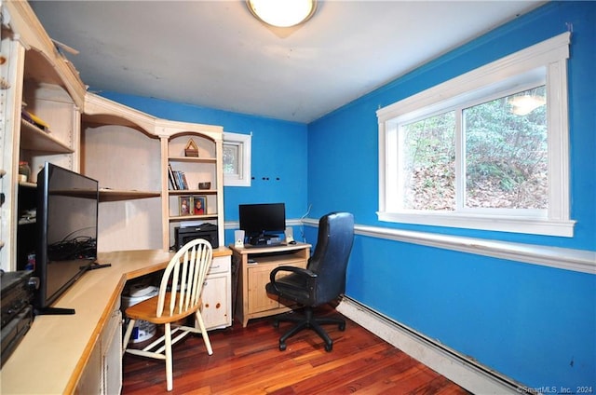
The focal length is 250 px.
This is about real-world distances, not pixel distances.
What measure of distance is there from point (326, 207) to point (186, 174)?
1649 mm

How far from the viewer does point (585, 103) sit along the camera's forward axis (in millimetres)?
1205

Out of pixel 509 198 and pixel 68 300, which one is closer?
pixel 68 300

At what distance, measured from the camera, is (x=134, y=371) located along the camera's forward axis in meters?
1.73

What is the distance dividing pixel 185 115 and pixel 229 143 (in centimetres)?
56

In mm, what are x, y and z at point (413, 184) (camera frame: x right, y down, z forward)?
(1026, -112, 2223)

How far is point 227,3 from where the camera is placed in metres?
1.32

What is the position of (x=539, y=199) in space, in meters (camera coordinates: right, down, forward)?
(1.42, 0.01, 1.46)

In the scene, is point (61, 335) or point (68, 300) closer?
point (61, 335)

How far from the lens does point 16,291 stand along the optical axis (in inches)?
30.7

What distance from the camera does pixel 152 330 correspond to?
83.2 inches

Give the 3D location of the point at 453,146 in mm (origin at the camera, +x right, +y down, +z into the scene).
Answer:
(1184, -385, 1891)

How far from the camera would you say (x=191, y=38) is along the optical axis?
5.29 feet

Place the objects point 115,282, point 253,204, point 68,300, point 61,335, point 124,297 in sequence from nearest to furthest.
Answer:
point 61,335 < point 68,300 < point 115,282 < point 124,297 < point 253,204

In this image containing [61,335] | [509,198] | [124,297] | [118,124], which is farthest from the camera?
[118,124]

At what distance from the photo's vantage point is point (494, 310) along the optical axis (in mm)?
1495

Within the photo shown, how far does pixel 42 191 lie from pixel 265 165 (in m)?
2.38

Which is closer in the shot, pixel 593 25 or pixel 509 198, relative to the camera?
pixel 593 25

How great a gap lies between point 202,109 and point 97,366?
2.51 m

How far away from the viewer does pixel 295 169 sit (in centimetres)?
343

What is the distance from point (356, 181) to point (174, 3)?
6.63 feet

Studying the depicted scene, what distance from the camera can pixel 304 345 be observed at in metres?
2.05

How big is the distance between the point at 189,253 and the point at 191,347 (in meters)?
0.75
